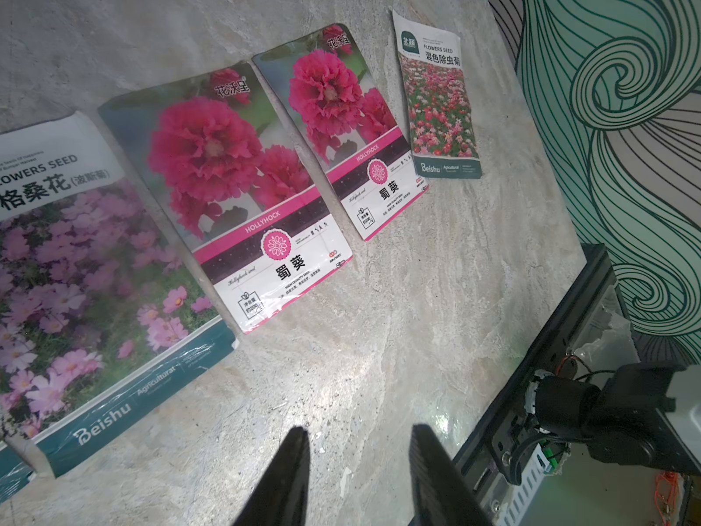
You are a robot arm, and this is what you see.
| the purple-pink field packet located at x=58, y=281 offset left or right (mm; use signs: + is left) | +181 |
